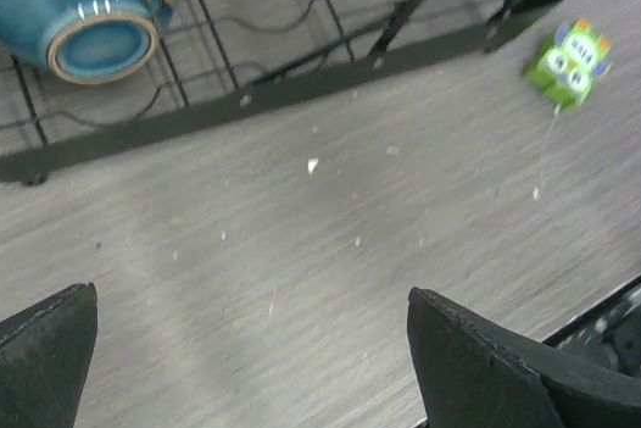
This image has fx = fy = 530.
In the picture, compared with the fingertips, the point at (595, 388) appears lower.
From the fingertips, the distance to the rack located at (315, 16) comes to 12 inches.
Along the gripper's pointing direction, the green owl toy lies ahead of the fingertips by 12 inches.
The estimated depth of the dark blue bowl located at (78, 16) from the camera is 10 inches.
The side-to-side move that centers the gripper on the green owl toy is 10 inches right.
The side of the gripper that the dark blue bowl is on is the left.
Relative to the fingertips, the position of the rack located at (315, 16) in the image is higher.
